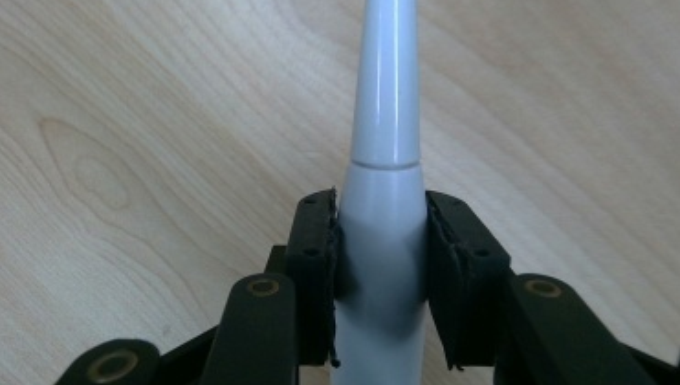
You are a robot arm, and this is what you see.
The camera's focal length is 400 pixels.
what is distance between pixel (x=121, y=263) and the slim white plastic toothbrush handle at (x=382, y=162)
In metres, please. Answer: Roughly 0.116 meters
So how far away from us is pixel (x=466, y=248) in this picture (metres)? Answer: Roughly 0.076 meters
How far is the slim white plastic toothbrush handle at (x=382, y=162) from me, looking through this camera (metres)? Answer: Roughly 0.082 meters
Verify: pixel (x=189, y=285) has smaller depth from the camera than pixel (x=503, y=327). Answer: No
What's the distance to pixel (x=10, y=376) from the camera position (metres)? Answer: Roughly 0.150 meters
